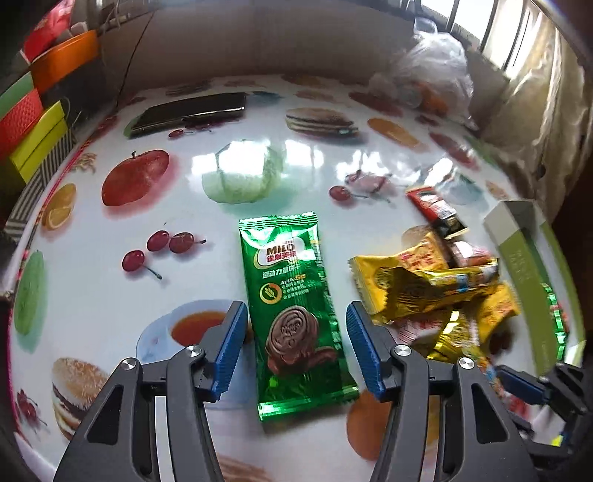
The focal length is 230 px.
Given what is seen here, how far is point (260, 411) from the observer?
0.09 metres

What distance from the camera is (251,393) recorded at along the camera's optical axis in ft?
0.35

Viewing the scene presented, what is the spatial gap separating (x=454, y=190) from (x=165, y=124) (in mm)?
371

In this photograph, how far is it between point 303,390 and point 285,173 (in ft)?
0.55

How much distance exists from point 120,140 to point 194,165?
15.8 centimetres

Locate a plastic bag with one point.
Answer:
(434, 70)

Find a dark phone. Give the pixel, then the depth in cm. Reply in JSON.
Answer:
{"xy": [189, 111], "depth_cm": 23.7}

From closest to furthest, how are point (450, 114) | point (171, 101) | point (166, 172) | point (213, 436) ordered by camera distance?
point (213, 436) < point (166, 172) < point (171, 101) < point (450, 114)

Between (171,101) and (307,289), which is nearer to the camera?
(307,289)

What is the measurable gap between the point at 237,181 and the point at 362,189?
4.31 inches

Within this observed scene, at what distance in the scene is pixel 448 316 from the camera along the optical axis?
119mm

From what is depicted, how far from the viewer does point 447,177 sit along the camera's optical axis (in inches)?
8.99

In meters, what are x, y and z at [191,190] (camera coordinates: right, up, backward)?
(-0.088, 0.050, -0.175)

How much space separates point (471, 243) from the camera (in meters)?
0.18

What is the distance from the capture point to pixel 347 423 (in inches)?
3.93

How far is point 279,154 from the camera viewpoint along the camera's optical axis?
0.680 ft

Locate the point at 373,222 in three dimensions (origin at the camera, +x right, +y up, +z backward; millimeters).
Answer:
(63, 21, -174)

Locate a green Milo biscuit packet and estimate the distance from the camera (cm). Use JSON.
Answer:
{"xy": [289, 274], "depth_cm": 13.1}

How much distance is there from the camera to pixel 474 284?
0.12 metres

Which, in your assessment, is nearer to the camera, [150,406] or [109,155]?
[150,406]
